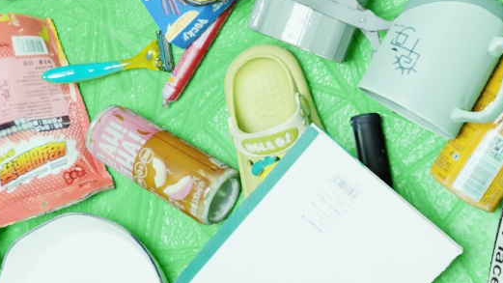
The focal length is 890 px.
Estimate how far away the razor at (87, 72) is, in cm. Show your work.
Opposite edges: (41, 74), (172, 58)
Real span across the view ≈ 13.0 cm
Apparent span = √((172 - 41)² + (74 - 58)²) = 132 px
Distance from the camera = focal length · real span / apparent span = 890 · 13.0 / 132 = 87.7 cm
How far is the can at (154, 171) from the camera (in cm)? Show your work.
Opposite edges: (93, 121), (234, 205)
Real span across the view ≈ 15.2 cm
Apparent span = √((234 - 93)² + (205 - 121)²) = 164 px
Distance from the camera = focal length · real span / apparent span = 890 · 15.2 / 164 = 82.5 cm
